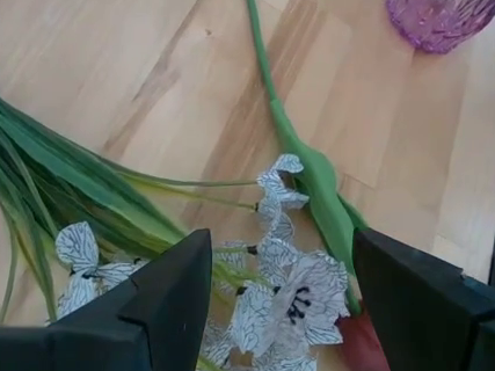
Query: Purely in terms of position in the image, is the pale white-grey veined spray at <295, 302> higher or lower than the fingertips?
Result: Lower
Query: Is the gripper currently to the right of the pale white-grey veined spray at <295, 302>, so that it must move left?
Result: No
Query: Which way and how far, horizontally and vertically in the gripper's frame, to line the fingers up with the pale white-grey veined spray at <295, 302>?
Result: Right: 1.0cm, down: 4.3cm
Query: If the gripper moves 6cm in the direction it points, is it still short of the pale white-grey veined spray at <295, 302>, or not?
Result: No
